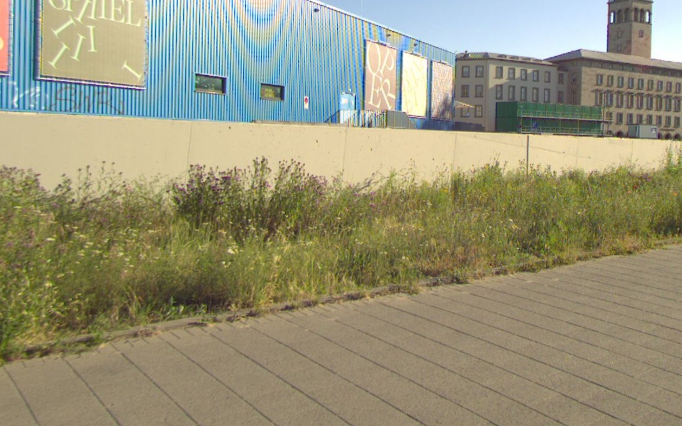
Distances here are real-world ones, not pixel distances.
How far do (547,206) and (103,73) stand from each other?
18702 millimetres

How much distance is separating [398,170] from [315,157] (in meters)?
1.82

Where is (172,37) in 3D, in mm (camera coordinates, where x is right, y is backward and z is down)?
(-6783, -25358, -6801)

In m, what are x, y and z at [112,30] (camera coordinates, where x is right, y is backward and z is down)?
(-8.24, -22.87, -6.36)

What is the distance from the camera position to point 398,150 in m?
11.1

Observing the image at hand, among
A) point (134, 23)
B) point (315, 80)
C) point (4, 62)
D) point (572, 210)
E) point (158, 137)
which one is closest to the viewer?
point (158, 137)

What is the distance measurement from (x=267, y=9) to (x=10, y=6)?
42.3 feet

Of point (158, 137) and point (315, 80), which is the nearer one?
point (158, 137)

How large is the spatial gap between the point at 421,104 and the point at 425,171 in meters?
35.9

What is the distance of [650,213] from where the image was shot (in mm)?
9045

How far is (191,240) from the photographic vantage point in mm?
6226

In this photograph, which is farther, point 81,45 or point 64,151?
point 81,45

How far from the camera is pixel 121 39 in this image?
23.2 meters

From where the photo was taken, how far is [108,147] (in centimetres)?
805

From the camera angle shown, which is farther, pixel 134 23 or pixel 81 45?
pixel 134 23

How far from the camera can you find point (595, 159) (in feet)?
49.8

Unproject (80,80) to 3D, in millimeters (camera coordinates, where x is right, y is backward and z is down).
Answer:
(-8925, -22015, -4397)

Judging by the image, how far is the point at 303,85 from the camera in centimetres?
3338

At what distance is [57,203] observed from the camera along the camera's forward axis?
6826mm

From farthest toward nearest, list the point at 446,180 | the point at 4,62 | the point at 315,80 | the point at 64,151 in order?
the point at 315,80
the point at 4,62
the point at 446,180
the point at 64,151

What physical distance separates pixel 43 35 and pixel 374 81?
22.6 metres

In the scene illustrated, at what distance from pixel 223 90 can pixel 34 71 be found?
8.97 metres

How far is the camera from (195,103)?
2677cm
